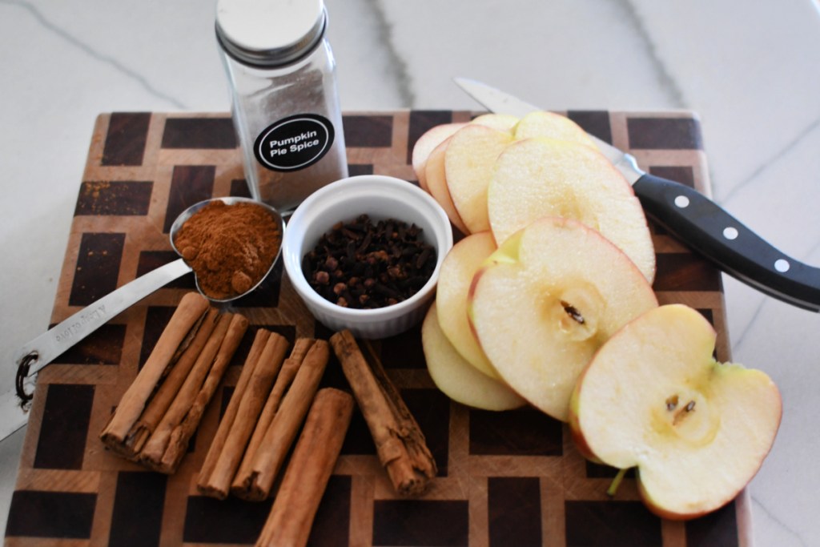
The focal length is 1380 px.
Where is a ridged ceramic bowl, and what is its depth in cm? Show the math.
Pixel: (377, 209)
Edges: (351, 331), (377, 174)
Size in the image = sqrt((377 - 351)^2 + (331 - 174)^2) = 159 px
Physical size: about 6.2 cm
Distance = focal length * physical size / size in the image = 1380 * 6.2 / 159 = 53.8 cm
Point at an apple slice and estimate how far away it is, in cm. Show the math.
Pixel: (675, 412)
Edges: (604, 345), (747, 481)
Size in the image = sqrt((747 - 604)^2 + (481 - 345)^2) = 197 px
Physical size: about 7.1 cm
Distance = focal length * physical size / size in the image = 1380 * 7.1 / 197 = 49.7 cm
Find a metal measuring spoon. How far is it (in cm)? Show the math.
Pixel: (115, 306)
Edges: (0, 395), (268, 205)
Size in the image = sqrt((268 - 0)^2 + (395 - 205)^2) = 329 px
Physical size: about 13.0 cm
Distance = focal length * physical size / size in the image = 1380 * 13.0 / 329 = 54.5 cm
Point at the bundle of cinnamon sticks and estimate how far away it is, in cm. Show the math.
Pixel: (174, 384)
Edges: (133, 460), (216, 311)
Size in the image = sqrt((216 - 133)^2 + (460 - 311)^2) = 171 px
Physical size: about 6.6 cm
Distance = focal length * physical size / size in the image = 1380 * 6.6 / 171 = 53.3 cm
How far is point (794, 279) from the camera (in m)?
0.54
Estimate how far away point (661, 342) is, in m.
0.50
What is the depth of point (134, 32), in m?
0.69
